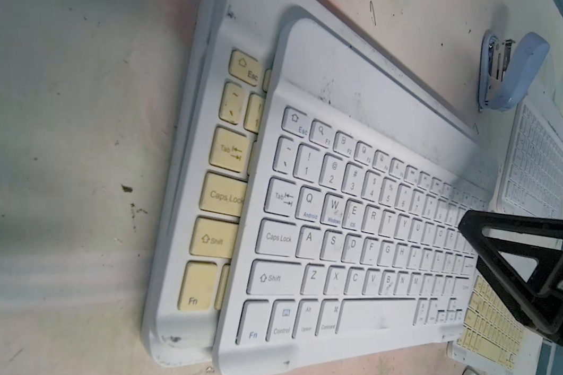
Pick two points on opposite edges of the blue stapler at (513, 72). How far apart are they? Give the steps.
Actual size ~ 5.2 cm
Edge pixels: (511, 108), (515, 43)
Size in the image = sqrt((515 - 511)**2 + (108 - 43)**2) = 65 px
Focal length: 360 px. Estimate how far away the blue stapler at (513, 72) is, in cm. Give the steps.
Depth = focal length * actual size / size in the image = 360 * 5.2 / 65 = 28.8 cm
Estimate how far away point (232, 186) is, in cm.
14.1
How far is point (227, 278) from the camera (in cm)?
14.6
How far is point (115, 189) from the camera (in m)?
0.134
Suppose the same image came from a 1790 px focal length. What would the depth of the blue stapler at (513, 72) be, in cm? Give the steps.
Depth = focal length * actual size / size in the image = 1790 * 5.2 / 65 = 143.2 cm
